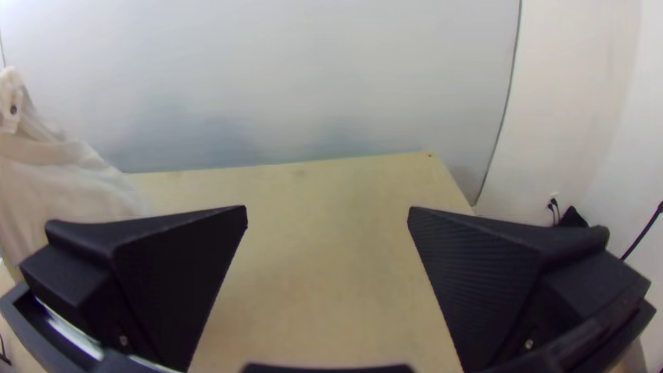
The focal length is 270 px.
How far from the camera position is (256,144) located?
2.257ft

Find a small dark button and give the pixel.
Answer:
[13, 109]

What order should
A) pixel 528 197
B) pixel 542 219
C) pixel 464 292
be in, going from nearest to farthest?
pixel 464 292
pixel 528 197
pixel 542 219

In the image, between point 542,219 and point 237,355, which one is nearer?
point 237,355

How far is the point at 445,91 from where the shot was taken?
0.626 m

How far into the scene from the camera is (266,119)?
0.644 m

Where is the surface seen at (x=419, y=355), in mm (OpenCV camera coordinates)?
(108, 217, 276)

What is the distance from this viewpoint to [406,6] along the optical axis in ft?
1.577

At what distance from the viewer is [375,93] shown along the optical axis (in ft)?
2.034

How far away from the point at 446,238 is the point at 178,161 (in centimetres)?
79.9

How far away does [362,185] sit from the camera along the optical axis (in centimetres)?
51.6

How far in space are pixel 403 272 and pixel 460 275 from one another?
32.2 centimetres

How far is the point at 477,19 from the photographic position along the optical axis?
19.56 inches

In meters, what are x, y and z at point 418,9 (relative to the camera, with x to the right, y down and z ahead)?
(0.201, -0.390, 0.485)

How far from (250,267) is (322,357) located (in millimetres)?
177

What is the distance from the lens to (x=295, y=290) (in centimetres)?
36.2

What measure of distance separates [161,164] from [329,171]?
0.543 metres

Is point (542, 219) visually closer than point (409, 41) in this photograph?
No
